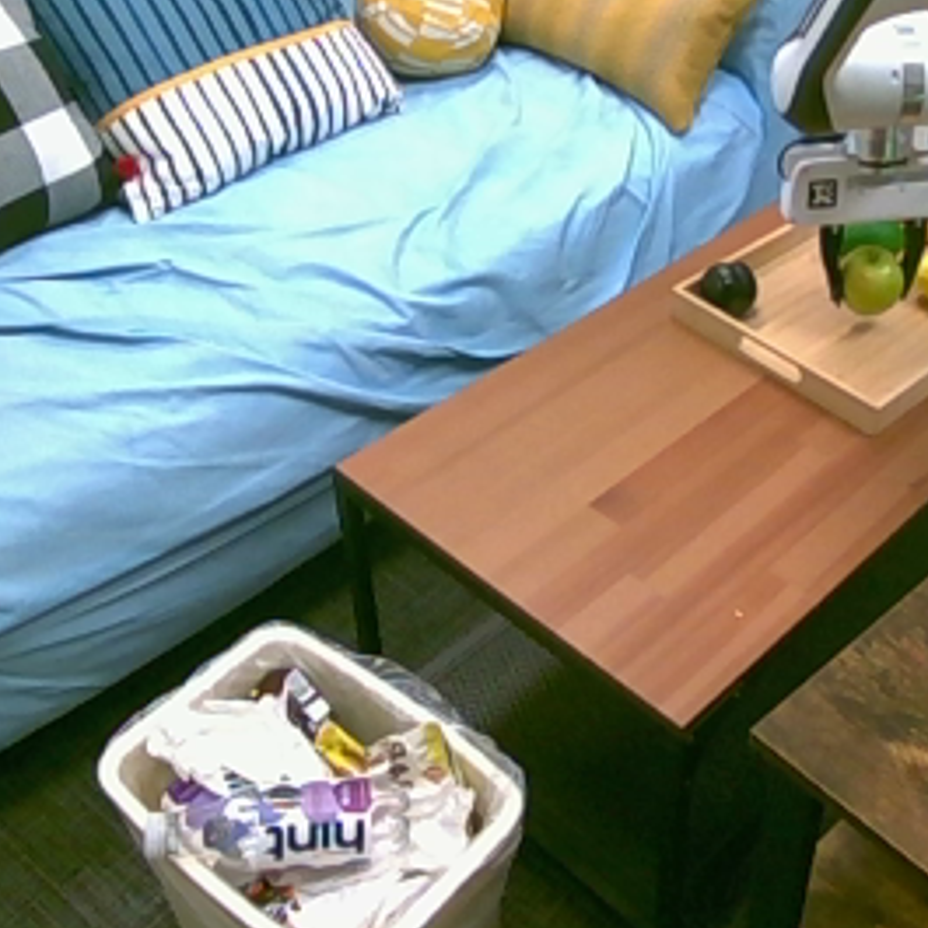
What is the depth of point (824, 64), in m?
1.226
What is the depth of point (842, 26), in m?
1.183
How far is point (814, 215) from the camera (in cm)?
144.1
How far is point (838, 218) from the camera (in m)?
1.448
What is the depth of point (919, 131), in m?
1.397
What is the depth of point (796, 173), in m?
1.421
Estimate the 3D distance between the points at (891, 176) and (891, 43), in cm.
19.8
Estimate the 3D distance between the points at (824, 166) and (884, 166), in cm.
6.0
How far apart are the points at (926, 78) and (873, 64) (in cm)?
5.1
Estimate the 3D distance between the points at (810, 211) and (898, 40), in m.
0.226
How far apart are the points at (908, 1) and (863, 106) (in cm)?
15.9
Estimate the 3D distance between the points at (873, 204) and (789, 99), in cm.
21.0
